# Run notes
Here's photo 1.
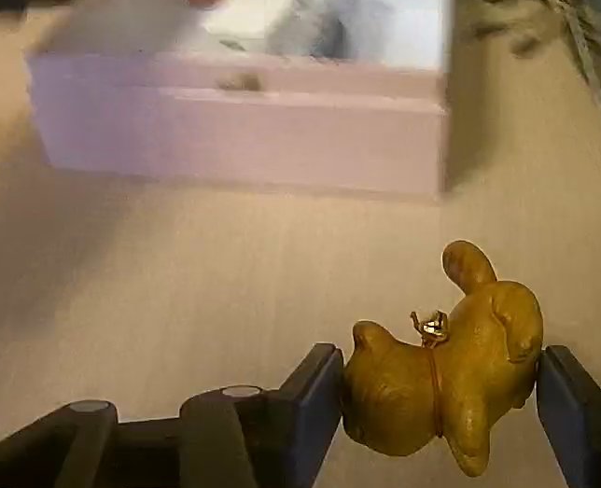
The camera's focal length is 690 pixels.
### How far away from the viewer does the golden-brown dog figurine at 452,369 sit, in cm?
12.2

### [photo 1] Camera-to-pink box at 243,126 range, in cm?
30.7

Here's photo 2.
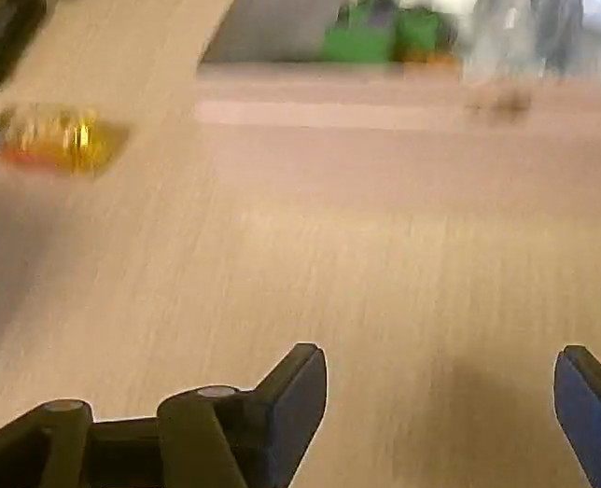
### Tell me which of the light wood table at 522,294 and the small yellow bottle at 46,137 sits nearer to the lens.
light wood table

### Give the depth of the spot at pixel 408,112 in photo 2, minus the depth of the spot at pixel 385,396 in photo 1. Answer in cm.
10.4

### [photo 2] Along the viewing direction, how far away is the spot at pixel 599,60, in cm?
28.0

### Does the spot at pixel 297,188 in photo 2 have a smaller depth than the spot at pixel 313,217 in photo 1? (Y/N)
Y

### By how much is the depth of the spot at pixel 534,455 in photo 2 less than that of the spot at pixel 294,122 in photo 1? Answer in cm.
10.0

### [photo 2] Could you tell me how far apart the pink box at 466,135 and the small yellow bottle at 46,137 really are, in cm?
18.9

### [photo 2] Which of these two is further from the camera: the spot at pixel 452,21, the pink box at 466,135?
spot at pixel 452,21

